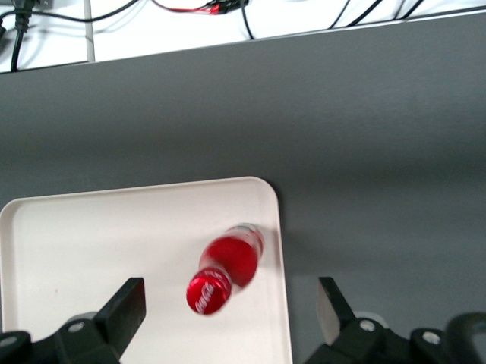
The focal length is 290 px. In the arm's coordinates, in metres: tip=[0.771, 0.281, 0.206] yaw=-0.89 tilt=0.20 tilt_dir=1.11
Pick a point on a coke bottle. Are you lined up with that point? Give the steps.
Coke bottle: pixel (228, 265)
Where the gripper would land: (245, 249)
Error right in the image ≈ -0.011 m
Error up in the image ≈ -0.008 m
Image right, in the arm's axes = (cos(yaw), sin(yaw)) = (cos(-0.89), sin(-0.89)) = (0.629, -0.777)
Image up, in the arm's axes = (-sin(yaw), cos(yaw)) = (0.777, 0.629)
Move = error right · image right + error up · image up = -0.011 · (0.629, -0.777) + (-0.008) · (0.777, 0.629) = (-0.013, 0.004) m
Target = tip + move = (0.771, 0.281) + (-0.013, 0.004) = (0.758, 0.285) m
Distance to move = √((-0.013)² + 0.004²) = 0.014 m
Lined up (within 0.02 m)? 0.014 < 0.02, so yes
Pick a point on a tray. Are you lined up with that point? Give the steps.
Tray: pixel (92, 251)
Where the gripper would land: (245, 249)
Error right in the image ≈ -0.216 m
Error up in the image ≈ -0.022 m
Image right, in the arm's axes = (cos(yaw), sin(yaw)) = (cos(-0.89), sin(-0.89)) = (0.629, -0.777)
Image up, in the arm's axes = (-sin(yaw), cos(yaw)) = (0.777, 0.629)
Move = error right · image right + error up · image up = -0.216 · (0.629, -0.777) + (-0.022) · (0.777, 0.629) = (-0.153, 0.154) m
Target = tip + move = (0.771, 0.281) + (-0.153, 0.154) = (0.618, 0.435) m
Distance to move = √((-0.153)² + 0.154²) = 0.217 m
Lined up (within 0.02 m)? 0.217 ≥ 0.02, so no
